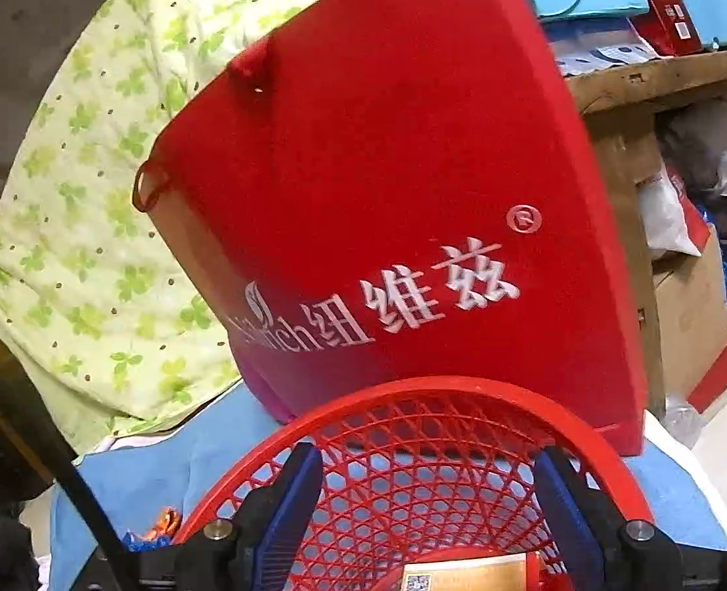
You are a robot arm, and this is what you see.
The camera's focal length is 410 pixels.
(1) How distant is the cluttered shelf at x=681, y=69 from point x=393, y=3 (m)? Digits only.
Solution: 0.460
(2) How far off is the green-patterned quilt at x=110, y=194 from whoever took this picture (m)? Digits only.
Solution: 0.934
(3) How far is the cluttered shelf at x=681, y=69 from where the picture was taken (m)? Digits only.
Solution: 0.323
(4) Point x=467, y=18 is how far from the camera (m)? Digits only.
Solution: 0.118
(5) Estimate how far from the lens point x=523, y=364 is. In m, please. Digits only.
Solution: 0.192
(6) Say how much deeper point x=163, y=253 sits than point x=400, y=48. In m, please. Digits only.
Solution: 0.850
